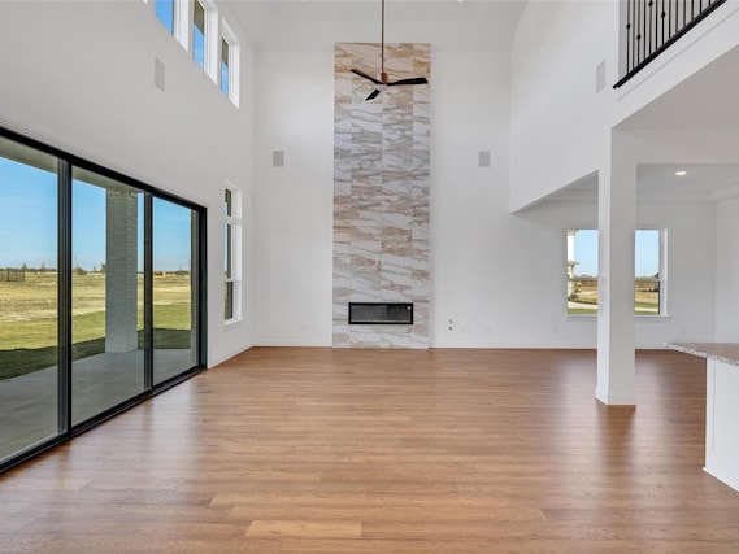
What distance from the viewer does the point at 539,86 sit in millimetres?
6149

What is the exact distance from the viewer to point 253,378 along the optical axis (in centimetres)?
538

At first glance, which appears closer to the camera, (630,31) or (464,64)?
(630,31)

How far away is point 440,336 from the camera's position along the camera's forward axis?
7.77m

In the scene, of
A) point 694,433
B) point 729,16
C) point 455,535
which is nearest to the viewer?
point 455,535

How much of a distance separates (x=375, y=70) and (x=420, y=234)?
3249 millimetres

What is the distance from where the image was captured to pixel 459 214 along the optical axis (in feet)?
25.5

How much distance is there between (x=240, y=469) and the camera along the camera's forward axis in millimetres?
2838

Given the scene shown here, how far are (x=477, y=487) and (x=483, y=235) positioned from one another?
581 cm

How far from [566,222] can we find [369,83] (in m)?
4.60

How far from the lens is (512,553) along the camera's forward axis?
1934 millimetres

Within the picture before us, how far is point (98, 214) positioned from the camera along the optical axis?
375 centimetres

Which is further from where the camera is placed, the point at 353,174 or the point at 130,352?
the point at 353,174

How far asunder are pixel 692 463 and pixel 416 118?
6724mm

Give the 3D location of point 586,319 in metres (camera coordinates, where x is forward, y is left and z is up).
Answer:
(7.54, -4.07, -0.80)

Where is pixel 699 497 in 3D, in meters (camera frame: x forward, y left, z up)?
(2.41, -2.00, -1.34)

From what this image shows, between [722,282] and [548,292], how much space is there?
3.03 m

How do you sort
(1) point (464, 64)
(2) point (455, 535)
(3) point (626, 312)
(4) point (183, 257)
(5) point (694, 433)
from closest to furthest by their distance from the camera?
(2) point (455, 535) < (5) point (694, 433) < (3) point (626, 312) < (4) point (183, 257) < (1) point (464, 64)

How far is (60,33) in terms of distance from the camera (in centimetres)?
310

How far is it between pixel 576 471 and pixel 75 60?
15.7 feet

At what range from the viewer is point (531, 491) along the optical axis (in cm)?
250

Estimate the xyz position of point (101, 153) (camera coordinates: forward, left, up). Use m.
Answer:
(3.59, 2.28, 1.05)

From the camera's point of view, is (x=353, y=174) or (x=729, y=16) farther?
(x=353, y=174)
